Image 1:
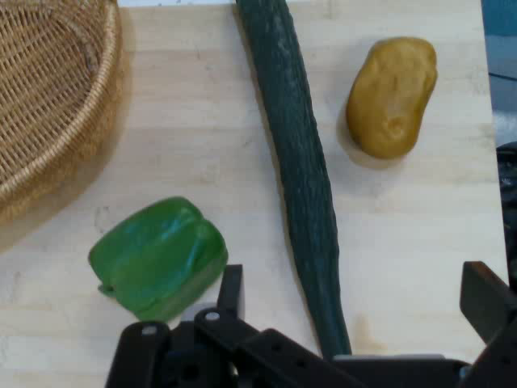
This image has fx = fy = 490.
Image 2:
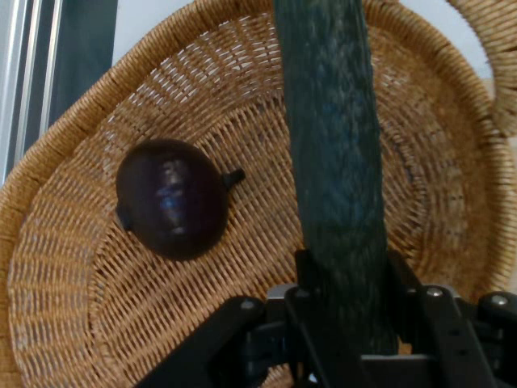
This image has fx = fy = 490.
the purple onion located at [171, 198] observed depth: 29.8 cm.
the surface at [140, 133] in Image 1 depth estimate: 41.3 cm.
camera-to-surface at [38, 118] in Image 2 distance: 44.7 cm.
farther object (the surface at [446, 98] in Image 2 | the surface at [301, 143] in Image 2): The surface at [446, 98] in Image 2.
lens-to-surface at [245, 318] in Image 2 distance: 12.8 cm.
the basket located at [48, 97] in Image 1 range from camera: 41.5 cm.
